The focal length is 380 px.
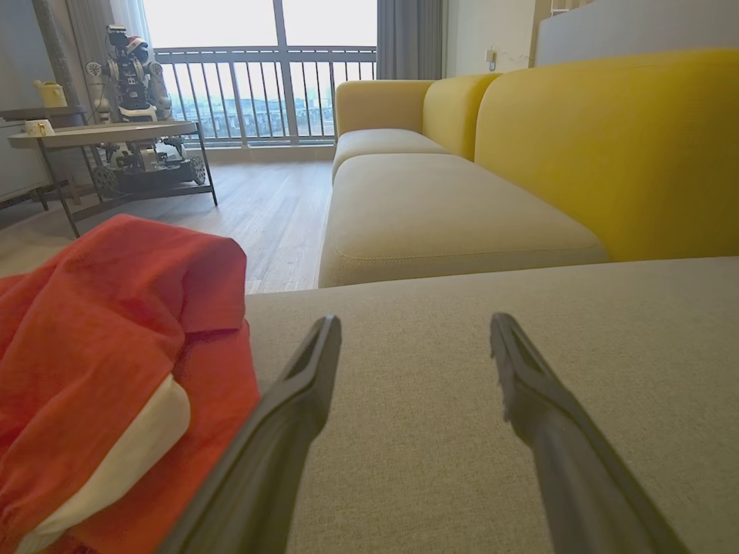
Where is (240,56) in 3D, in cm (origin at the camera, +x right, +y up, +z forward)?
(-101.1, 173.3, 298.5)

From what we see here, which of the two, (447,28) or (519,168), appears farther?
(447,28)

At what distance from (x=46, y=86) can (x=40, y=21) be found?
545 mm

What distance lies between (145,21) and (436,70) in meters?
2.20

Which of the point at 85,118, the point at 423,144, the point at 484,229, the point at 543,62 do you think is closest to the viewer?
the point at 484,229

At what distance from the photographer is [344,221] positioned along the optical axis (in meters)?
0.81

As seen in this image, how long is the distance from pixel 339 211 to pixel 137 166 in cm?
205.9

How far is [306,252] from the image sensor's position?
4.868ft

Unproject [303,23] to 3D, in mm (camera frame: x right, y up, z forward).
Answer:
(-516, 1979, 2907)

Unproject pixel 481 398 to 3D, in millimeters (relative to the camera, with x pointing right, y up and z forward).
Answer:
(85, -94, 284)

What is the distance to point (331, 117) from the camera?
3.22 meters

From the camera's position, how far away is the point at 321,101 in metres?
3.16

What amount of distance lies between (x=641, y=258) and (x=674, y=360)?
449 mm

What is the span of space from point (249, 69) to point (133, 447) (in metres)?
3.43

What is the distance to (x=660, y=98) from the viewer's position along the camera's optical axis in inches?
22.75

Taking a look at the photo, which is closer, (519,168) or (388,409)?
(388,409)

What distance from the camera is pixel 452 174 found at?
112.8 cm

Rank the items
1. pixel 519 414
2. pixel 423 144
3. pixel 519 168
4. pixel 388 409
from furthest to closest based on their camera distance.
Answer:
1. pixel 423 144
2. pixel 519 168
3. pixel 388 409
4. pixel 519 414

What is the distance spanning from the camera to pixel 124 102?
2217 mm

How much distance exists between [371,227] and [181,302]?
50.6cm

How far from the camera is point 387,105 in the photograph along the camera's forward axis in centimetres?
238.9

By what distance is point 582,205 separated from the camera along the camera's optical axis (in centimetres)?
79.0

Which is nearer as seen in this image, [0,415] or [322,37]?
[0,415]
